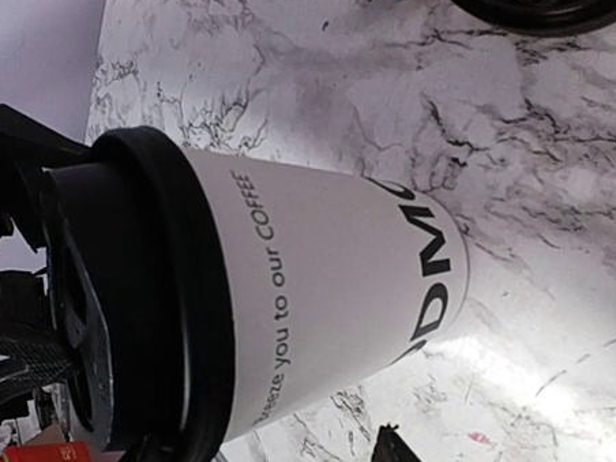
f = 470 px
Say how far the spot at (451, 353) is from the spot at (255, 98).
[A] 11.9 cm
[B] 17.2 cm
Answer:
B
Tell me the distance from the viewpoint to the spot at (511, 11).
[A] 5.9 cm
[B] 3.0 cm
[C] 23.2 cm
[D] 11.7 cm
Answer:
D
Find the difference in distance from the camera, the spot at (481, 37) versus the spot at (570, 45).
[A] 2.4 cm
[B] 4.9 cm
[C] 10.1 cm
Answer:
A
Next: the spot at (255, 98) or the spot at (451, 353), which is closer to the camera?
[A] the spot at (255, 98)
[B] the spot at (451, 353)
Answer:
B
